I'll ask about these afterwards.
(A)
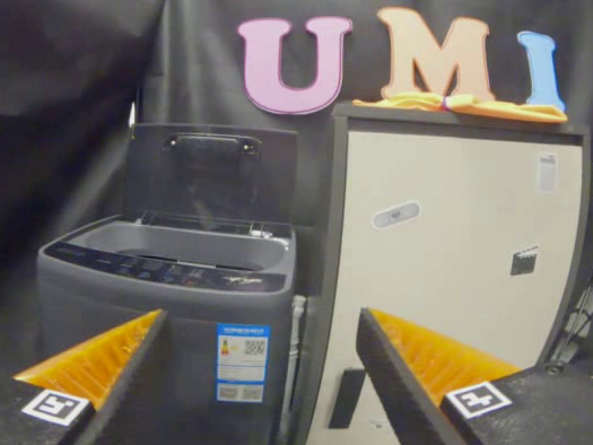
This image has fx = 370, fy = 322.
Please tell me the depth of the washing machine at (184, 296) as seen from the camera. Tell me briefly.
Depth: 41.6 cm.
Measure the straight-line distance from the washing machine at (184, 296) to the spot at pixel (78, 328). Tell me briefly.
Just about 17.7 cm.
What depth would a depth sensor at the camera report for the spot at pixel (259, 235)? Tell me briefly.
70.1 cm from the camera.
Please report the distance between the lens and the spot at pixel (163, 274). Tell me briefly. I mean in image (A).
44.9 cm.
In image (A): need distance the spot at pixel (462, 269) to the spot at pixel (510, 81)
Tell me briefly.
Around 78.1 cm.
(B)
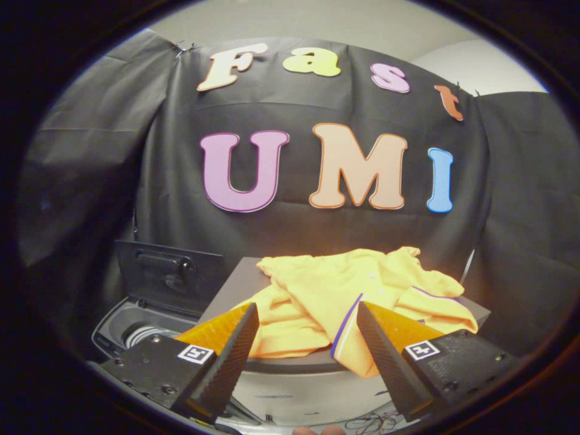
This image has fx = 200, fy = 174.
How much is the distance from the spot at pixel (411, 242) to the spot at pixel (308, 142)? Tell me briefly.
Approximately 54.5 cm.
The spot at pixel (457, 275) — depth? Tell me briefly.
Maybe 64.5 cm.
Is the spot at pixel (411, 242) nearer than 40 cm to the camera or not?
No.
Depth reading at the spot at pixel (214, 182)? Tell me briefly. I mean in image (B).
Maybe 62.9 cm.
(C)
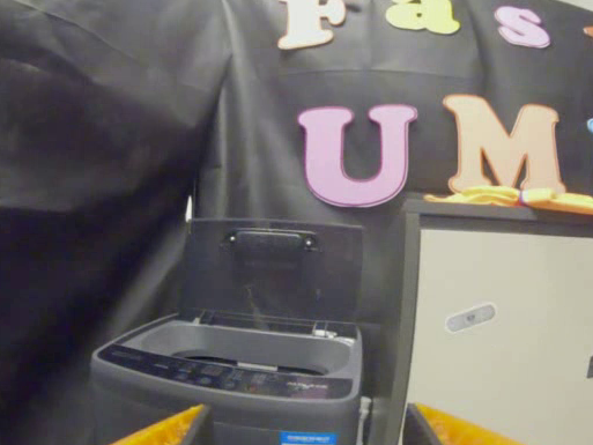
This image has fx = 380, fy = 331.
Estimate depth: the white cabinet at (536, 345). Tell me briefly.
Close to 32.6 cm.
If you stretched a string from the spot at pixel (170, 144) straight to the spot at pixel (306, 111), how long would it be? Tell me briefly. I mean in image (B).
Roughly 49.3 cm.
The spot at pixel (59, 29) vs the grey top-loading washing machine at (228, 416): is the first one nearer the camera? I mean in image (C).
No.
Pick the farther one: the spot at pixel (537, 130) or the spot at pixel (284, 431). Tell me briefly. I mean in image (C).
Farther: the spot at pixel (537, 130)
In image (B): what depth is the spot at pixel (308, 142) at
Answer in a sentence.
The spot at pixel (308, 142) sits about 57.8 cm away.
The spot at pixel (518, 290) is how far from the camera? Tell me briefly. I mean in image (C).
Roughly 33.7 cm.
